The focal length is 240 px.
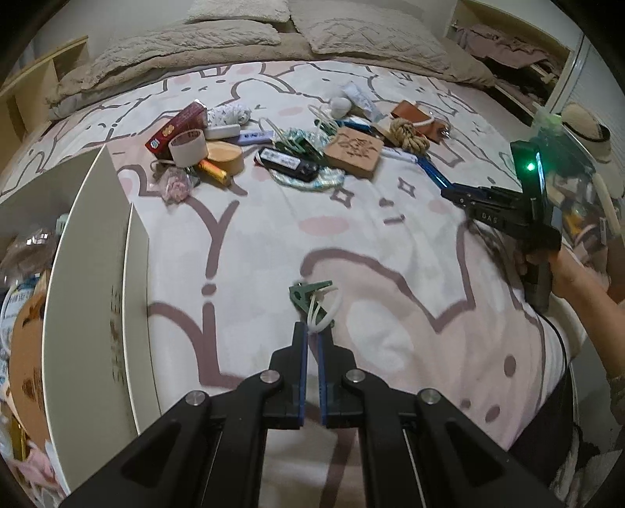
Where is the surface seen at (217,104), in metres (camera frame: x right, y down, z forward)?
(-0.173, -0.306, 0.347)

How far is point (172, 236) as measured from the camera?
0.208 meters

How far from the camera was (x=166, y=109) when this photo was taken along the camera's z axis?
34.0 cm

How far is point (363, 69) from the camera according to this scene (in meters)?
0.538

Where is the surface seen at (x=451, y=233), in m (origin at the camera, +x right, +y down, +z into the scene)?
(0.165, -0.041, 0.244)

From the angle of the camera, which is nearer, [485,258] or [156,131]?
[485,258]

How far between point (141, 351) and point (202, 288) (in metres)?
0.074

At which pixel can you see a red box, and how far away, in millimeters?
[178, 125], 219 millimeters

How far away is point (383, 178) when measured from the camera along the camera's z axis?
278 mm

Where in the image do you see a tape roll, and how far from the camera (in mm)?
[189, 147], 214 mm

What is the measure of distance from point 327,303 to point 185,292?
11.8cm

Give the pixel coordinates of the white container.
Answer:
(90, 281)

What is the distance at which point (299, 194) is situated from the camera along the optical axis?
0.812ft

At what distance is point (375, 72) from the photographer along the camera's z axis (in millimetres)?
540

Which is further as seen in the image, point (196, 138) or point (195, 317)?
point (196, 138)

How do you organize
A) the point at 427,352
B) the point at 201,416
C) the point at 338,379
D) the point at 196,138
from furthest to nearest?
1. the point at 196,138
2. the point at 427,352
3. the point at 338,379
4. the point at 201,416

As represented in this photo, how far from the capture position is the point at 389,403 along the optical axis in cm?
6.2

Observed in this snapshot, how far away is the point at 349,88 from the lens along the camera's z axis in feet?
1.121

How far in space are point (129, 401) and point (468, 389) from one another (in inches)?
9.96

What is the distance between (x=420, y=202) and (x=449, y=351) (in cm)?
17.9

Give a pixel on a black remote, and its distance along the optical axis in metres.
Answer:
(289, 164), 0.248 metres
